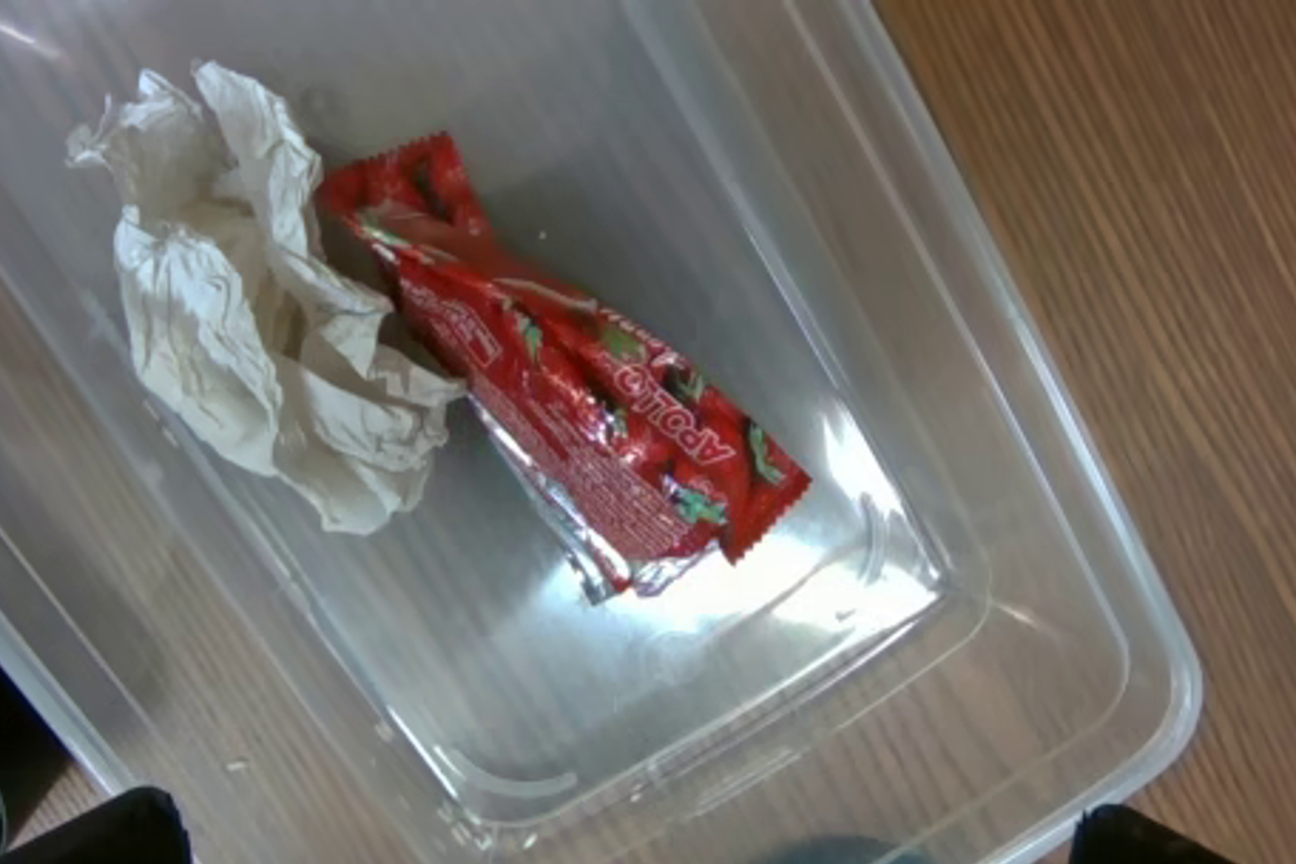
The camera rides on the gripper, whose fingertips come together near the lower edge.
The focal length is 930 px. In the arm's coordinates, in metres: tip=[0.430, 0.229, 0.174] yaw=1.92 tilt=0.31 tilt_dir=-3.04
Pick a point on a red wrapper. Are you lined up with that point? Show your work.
Red wrapper: pixel (663, 481)
Where the gripper would land: (585, 552)
Gap right in the picture: about 0.018 m
Gap up in the picture: about 0.021 m
Picture right, in the arm's axes = (cos(yaw), sin(yaw)) = (cos(1.92), sin(1.92)) = (-0.342, 0.940)
Picture up, in the arm's axes = (-sin(yaw), cos(yaw)) = (-0.940, -0.342)
Move = gap right * picture right + gap up * picture up = 0.018 * (-0.342, 0.940) + 0.021 * (-0.940, -0.342) = (-0.026, 0.010) m
Goal = tip + move = (0.430, 0.229) + (-0.026, 0.010) = (0.404, 0.239) m
Length of the move = sqrt((-0.026)^2 + 0.010^2) = 0.028 m
Lined up (within 0.02 m)? 0.028 >= 0.02, so no
